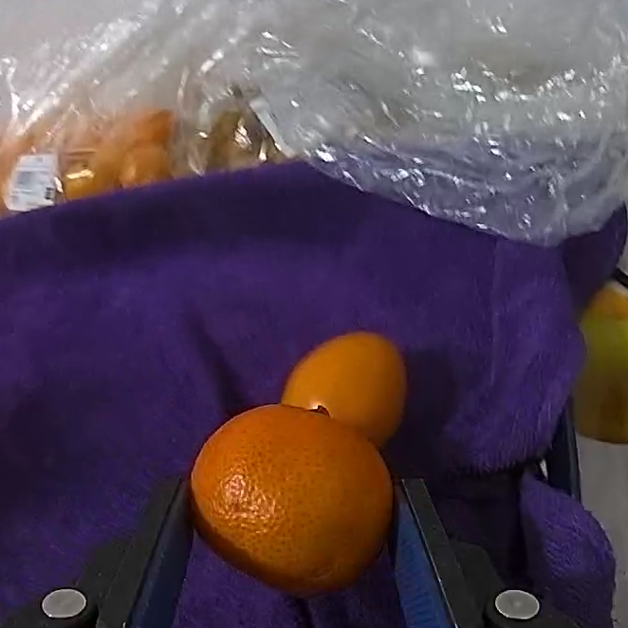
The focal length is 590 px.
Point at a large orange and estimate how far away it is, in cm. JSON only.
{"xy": [291, 492], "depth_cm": 10.5}
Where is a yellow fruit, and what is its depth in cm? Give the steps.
Location: (350, 377)
Opposite edges: (304, 357), (404, 401)
Span in the image = √((404 − 304)² + (401 − 357)²) = 109 px
True span ≈ 2.9 cm
Distance = focal length × true span ÷ span in the image = 590 × 2.9 ÷ 109 = 15.7 cm
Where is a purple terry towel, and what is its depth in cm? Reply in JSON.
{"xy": [97, 334], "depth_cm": 23.9}
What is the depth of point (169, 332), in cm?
22.4
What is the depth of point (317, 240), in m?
0.229
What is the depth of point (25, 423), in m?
0.212
